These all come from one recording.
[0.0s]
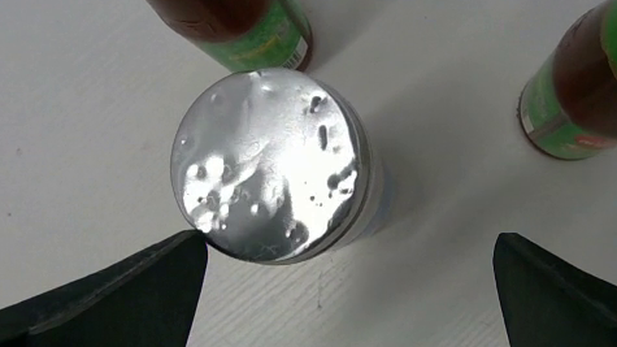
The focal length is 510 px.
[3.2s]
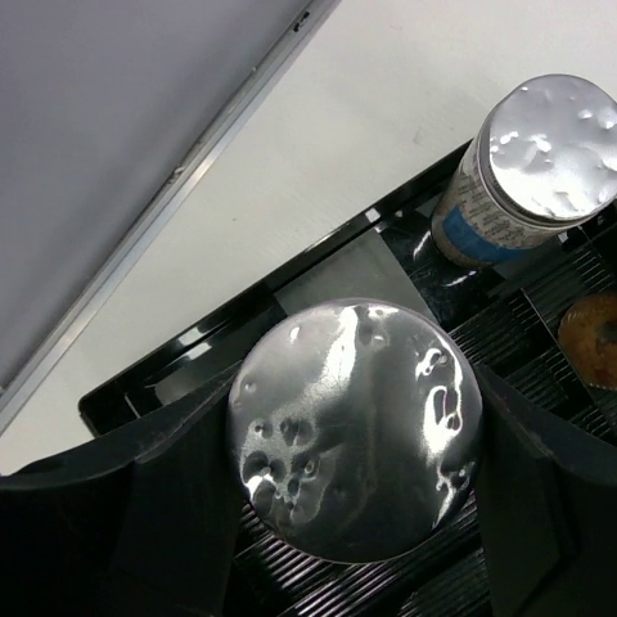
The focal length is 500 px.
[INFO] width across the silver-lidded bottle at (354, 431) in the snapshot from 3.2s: 55 mm
